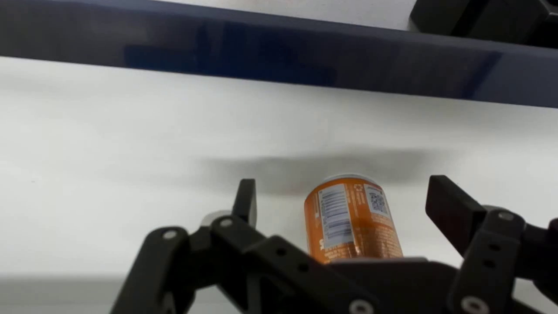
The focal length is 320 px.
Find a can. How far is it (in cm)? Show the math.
Location: (352, 218)
Edges: (305, 223), (390, 214)
Apparent size = √((390 − 305)² + (223 − 214)²) = 85 px
Real size ≈ 5.8 cm
Distance from the camera = focal length × real size ÷ apparent size = 320 × 5.8 ÷ 85 = 21.8 cm
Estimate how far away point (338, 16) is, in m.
0.797
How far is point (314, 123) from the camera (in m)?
0.182
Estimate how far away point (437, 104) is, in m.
0.179
